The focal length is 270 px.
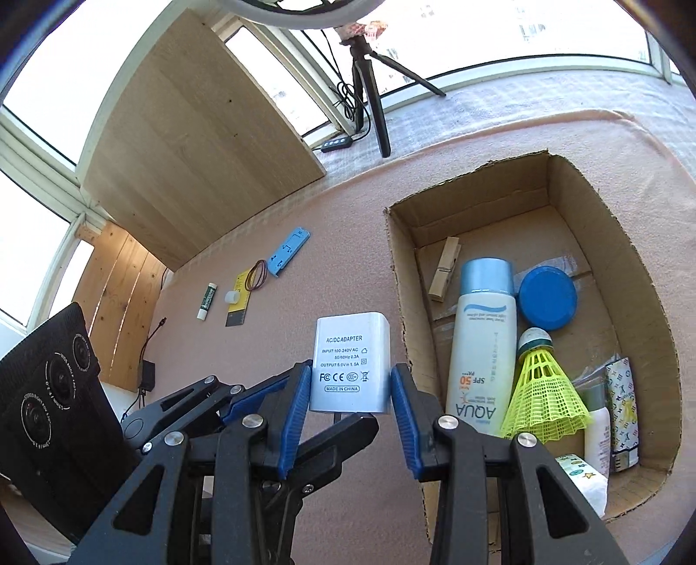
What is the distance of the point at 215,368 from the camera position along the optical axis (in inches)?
14.40

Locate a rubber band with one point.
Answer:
(257,274)

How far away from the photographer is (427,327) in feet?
0.686

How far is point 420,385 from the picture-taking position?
0.508 ft

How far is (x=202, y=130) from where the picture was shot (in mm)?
339

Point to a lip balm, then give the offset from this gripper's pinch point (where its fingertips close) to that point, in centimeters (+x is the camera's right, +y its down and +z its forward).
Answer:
[206,300], offset (-26.2, -3.8, 31.0)

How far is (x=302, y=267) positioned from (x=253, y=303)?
9.5 cm

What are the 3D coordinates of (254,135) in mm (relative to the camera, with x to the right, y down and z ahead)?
(-155, -270, 357)

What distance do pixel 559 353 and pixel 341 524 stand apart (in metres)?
0.236

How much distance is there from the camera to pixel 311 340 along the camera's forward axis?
28.8cm

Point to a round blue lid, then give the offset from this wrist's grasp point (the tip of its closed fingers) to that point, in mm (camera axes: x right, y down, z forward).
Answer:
[548,301], offset (146, -36, 29)

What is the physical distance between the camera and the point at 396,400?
0.100 metres

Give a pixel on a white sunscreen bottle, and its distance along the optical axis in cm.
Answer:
[480, 347], 16.2 cm

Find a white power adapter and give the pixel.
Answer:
(350, 363)

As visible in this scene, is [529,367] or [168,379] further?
[168,379]

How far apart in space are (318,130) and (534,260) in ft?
1.614

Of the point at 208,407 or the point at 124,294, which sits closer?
the point at 208,407

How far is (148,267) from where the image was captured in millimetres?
661

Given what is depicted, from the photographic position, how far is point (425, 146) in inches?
12.82

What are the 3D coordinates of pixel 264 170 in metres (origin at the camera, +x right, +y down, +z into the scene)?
(-0.149, -0.229, 0.411)

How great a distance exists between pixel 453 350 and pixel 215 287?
16.82 inches

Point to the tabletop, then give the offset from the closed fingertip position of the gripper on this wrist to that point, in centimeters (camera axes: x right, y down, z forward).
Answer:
(348, 260), offset (-0.3, -8.3, 17.7)
